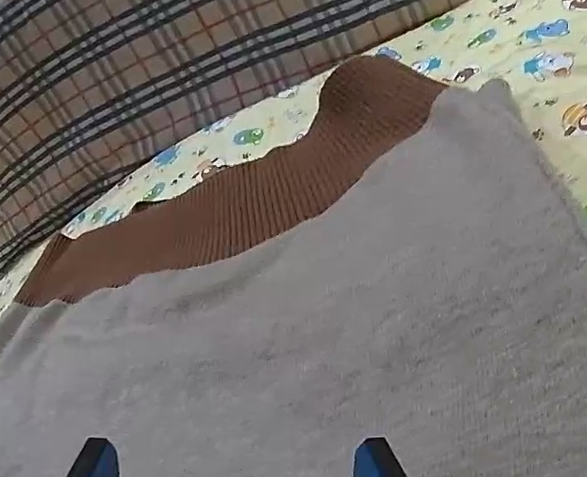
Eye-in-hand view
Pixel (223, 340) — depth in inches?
9.3
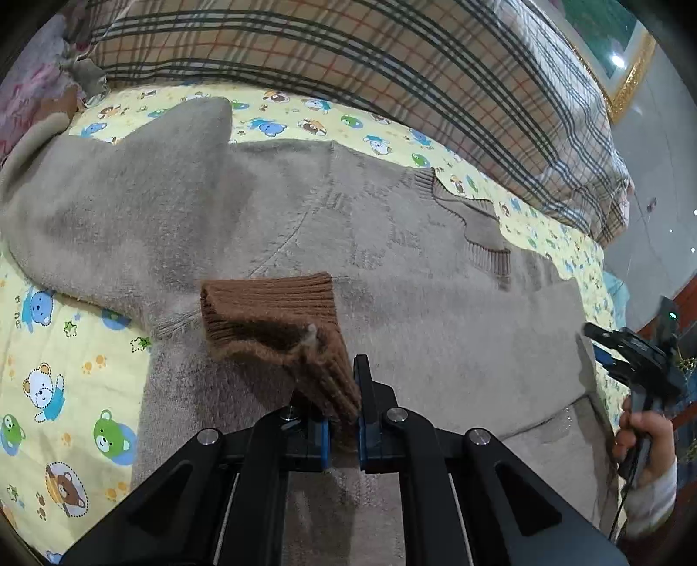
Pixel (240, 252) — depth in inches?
5.9
